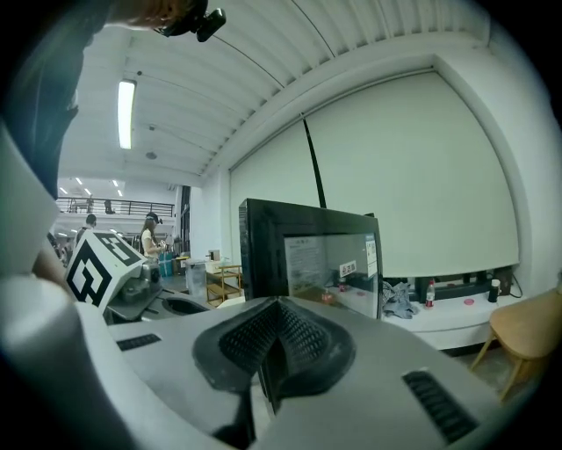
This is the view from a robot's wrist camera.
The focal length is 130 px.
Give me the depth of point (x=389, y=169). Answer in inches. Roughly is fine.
It's roughly 34 inches from the lens.
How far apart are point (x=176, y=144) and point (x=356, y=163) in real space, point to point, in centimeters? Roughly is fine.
Estimated: 277 centimeters.
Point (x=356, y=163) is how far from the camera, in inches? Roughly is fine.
It's about 41 inches away.
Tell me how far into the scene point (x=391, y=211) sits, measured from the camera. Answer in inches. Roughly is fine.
The depth is 35 inches.
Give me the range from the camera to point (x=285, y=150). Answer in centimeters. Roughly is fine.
Roughly 156 centimeters.
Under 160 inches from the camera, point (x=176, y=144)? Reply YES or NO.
YES.
